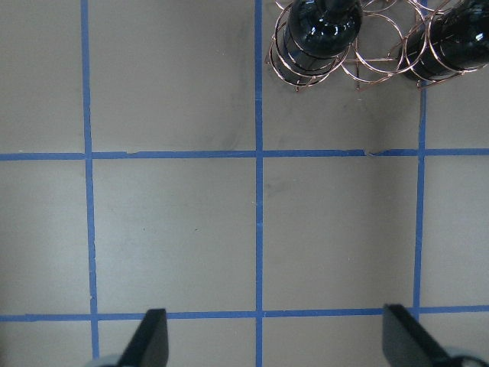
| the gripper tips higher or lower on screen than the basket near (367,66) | Lower. |
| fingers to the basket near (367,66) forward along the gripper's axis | 322 mm. |
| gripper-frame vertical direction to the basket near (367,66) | Up. |
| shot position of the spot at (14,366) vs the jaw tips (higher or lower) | Lower. |
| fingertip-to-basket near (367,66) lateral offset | Right 147 mm. |
